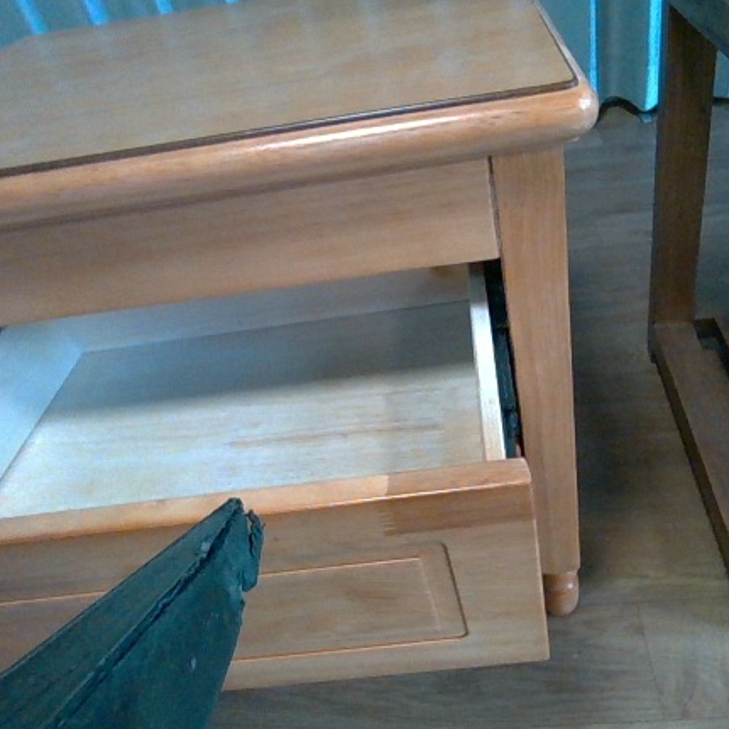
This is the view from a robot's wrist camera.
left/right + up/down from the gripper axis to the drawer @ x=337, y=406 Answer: 91 millimeters to the left, then 188 millimeters down.
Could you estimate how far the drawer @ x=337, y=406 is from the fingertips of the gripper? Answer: About 376 millimeters.
